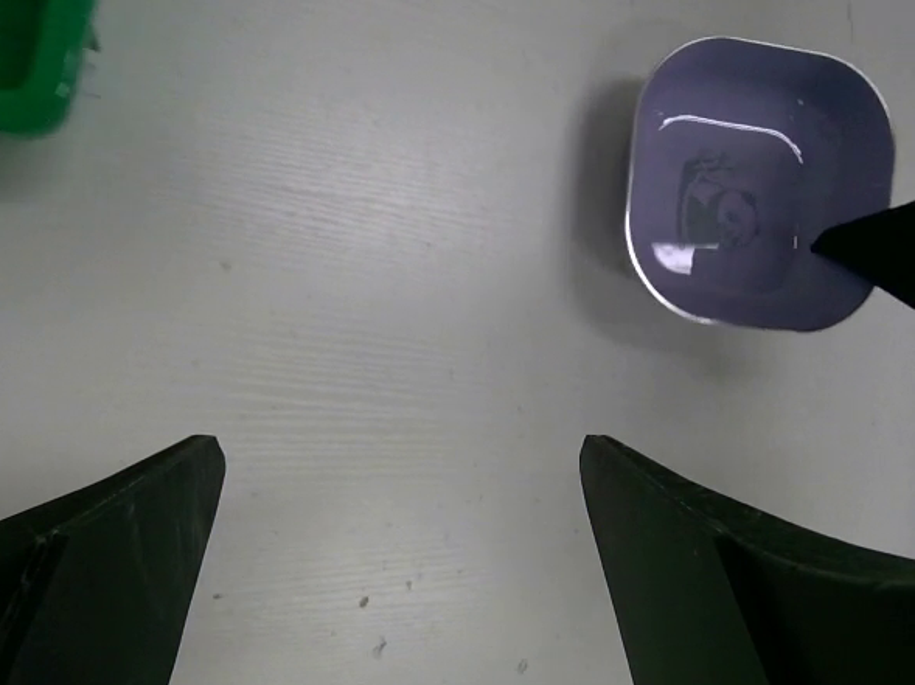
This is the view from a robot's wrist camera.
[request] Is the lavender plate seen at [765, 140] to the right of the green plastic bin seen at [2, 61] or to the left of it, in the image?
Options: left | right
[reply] right
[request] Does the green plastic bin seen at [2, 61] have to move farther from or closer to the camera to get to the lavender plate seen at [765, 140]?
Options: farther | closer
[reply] farther
